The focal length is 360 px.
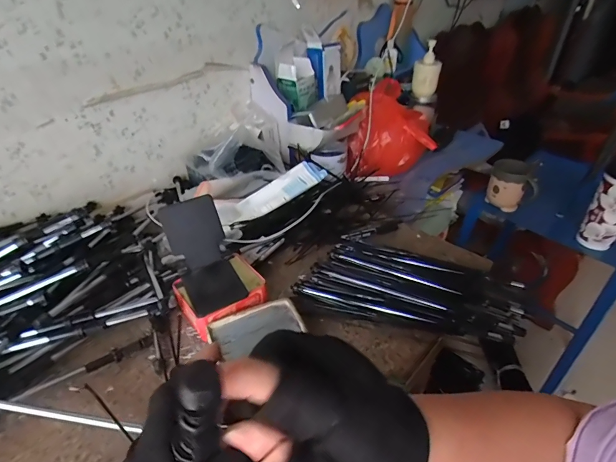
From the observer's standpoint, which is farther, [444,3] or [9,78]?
[444,3]

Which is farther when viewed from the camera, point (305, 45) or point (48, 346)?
point (305, 45)

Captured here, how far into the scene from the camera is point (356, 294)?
1.897ft

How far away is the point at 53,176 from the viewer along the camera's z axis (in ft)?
2.240

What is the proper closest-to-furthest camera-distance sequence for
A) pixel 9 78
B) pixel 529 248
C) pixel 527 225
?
pixel 9 78
pixel 527 225
pixel 529 248

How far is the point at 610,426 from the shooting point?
25.2 cm

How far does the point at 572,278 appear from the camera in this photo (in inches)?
53.86

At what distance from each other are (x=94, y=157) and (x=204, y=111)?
25.7 centimetres

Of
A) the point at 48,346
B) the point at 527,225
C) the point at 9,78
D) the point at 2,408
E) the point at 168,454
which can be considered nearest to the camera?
the point at 168,454

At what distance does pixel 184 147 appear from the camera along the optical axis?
0.853 meters

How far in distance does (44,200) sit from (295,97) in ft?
1.924

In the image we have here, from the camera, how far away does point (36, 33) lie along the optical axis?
22.81 inches

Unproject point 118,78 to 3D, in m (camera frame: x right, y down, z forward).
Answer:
(-0.363, -0.291, 0.689)

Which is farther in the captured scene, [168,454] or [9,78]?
[9,78]

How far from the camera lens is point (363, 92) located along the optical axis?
1.033 metres

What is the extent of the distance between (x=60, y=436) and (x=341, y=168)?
2.347 ft

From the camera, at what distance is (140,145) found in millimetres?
774

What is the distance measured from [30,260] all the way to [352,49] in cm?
97.2

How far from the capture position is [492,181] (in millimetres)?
865

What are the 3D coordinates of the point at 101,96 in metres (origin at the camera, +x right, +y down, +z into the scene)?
(-0.392, -0.255, 0.682)

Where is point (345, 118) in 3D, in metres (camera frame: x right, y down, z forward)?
(0.088, -0.266, 0.855)

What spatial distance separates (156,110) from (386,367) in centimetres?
67.6

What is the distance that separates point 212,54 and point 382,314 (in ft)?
2.180
